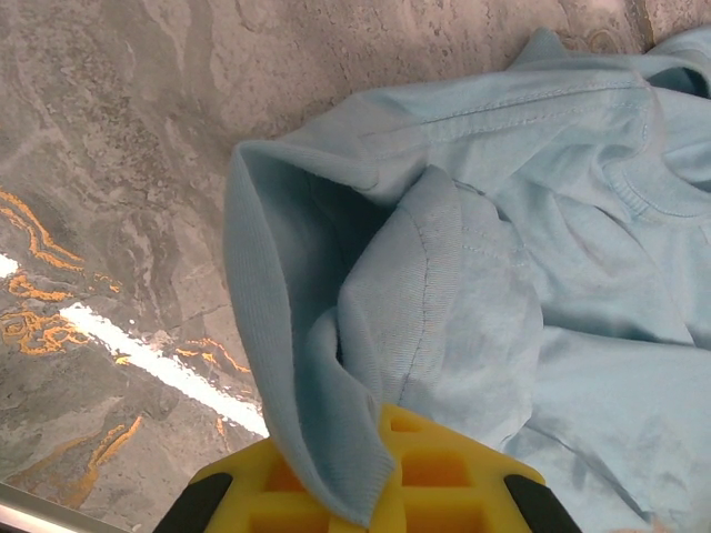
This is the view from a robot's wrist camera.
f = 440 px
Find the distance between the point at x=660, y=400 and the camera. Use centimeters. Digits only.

27.5

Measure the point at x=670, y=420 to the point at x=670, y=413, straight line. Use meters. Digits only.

0.006

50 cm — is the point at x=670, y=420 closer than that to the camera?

yes

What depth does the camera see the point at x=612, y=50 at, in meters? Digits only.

0.203

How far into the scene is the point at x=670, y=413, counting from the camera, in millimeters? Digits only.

284

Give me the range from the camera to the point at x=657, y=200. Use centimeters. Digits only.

21.8

